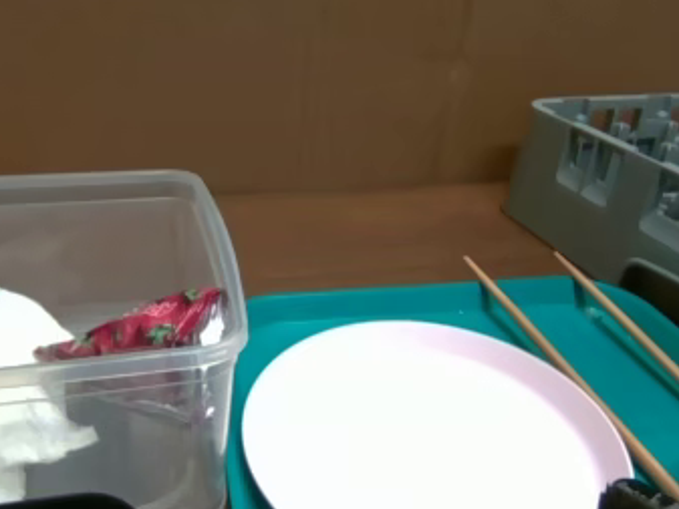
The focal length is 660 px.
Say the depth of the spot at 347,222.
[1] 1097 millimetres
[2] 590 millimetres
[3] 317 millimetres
[2]
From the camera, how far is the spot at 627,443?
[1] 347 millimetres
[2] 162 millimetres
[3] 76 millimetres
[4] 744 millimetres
[1]
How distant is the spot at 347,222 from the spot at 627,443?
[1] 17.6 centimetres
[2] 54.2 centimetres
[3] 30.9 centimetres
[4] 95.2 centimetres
[3]
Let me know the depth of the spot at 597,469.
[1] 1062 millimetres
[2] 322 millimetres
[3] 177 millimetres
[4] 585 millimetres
[2]
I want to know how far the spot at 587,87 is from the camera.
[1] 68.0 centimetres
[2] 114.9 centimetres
[1]
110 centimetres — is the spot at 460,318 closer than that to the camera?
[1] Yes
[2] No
[1]
